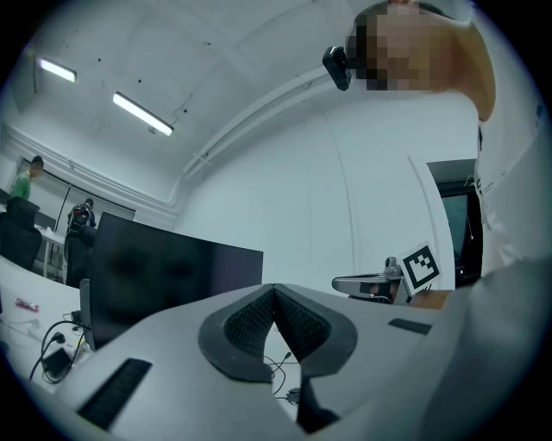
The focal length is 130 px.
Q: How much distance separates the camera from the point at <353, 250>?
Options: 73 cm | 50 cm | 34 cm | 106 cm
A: 73 cm
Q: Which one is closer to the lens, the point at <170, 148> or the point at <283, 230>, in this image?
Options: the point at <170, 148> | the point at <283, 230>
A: the point at <283, 230>
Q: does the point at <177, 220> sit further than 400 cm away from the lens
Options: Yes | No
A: No
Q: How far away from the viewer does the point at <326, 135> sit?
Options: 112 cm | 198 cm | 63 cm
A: 112 cm
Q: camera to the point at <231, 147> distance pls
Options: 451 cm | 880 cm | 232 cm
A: 232 cm
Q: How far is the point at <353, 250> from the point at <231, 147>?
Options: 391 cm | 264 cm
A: 264 cm
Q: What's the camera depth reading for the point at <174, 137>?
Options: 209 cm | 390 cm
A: 209 cm
